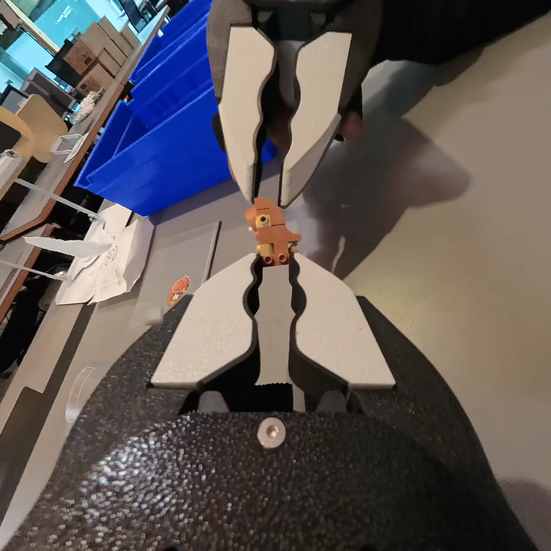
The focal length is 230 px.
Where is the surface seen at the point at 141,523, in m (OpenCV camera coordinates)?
(-0.022, 0.040, 0.038)

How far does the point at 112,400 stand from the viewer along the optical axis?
0.190 feet

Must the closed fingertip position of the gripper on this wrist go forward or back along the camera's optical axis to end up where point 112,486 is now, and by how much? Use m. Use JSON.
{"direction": "back", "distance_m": 0.101}

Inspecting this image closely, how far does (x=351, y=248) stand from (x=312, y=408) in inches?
5.03

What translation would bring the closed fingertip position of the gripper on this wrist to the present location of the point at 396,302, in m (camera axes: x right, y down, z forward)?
(0.086, 0.030, 0.021)

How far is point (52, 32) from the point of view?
13.948 feet

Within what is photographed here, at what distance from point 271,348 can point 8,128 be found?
0.585 m

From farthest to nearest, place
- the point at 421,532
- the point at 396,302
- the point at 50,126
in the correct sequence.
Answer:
the point at 50,126 > the point at 396,302 > the point at 421,532

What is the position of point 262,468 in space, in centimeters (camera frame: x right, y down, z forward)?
(-0.2, 3.7, 4.4)

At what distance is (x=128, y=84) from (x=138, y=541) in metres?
2.874

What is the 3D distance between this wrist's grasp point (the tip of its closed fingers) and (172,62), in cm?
43.2

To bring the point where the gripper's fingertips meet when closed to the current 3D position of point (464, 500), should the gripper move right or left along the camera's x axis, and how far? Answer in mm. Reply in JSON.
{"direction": "right", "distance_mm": 34}

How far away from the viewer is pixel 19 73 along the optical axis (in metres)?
4.323

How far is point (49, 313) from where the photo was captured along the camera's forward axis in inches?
18.08

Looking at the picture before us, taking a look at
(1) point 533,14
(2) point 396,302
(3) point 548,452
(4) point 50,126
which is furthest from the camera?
(4) point 50,126

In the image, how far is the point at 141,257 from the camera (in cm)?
34.5

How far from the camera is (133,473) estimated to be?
4.3 centimetres

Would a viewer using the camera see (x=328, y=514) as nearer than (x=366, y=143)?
Yes

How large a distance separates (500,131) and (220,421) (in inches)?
10.27

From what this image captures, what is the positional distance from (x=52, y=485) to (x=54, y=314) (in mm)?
555

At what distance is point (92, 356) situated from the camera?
12.75 inches

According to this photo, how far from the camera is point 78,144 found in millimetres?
1490

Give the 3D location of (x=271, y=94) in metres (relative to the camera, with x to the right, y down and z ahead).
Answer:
(-0.003, -0.109, 0.139)

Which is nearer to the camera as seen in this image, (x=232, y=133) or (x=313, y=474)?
(x=313, y=474)

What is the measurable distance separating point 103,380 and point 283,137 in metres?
0.192

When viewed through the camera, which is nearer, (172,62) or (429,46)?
(429,46)

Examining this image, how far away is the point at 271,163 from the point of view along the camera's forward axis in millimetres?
296
